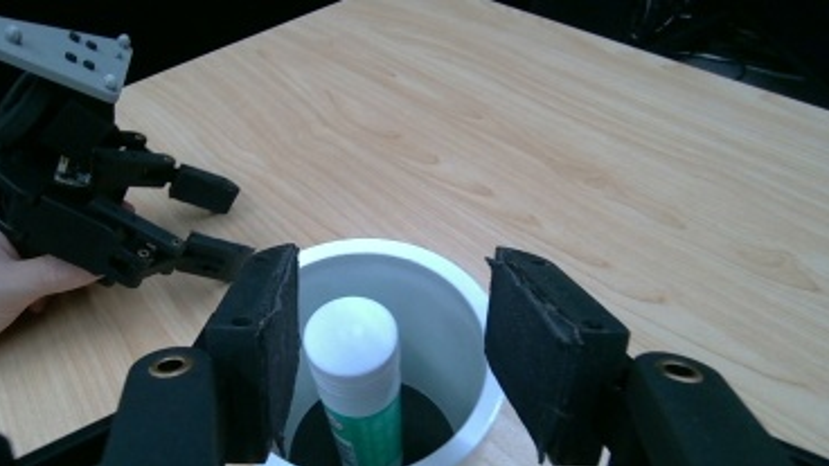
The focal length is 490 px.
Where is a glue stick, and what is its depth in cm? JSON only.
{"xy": [350, 332], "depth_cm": 13.1}
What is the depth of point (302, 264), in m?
0.17
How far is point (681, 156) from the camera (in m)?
0.33
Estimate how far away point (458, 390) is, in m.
0.18
